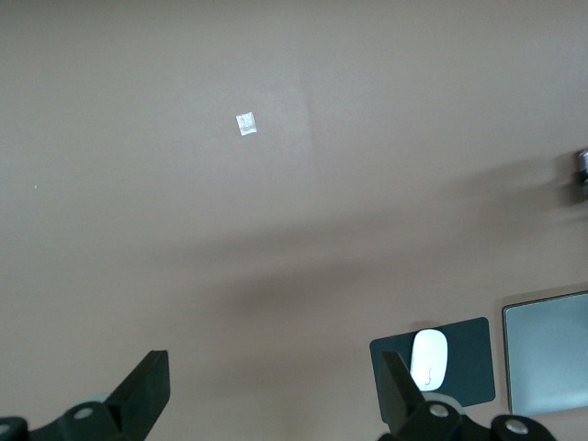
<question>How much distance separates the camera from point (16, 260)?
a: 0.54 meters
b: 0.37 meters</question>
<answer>a</answer>
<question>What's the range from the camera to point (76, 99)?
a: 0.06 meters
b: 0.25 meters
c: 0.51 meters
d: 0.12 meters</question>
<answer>c</answer>
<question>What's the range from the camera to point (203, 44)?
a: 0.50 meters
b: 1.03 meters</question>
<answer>a</answer>
